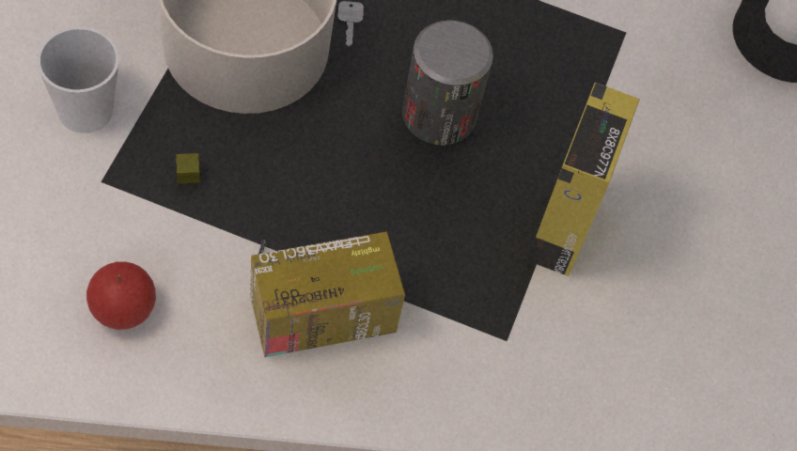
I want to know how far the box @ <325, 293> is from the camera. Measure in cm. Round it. Roughly 126 centimetres.
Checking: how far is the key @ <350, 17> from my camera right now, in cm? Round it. Roughly 150 centimetres.
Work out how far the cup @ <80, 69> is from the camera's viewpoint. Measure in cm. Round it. Roughly 140 centimetres.
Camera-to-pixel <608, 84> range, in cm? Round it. Roughly 150 centimetres.
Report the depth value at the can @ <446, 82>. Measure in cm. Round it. Roughly 135 centimetres.
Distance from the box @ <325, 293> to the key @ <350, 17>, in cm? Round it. Roughly 36 centimetres.
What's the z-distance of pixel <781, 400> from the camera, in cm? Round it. Roughly 134 centimetres.
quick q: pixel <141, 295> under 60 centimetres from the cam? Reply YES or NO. NO.
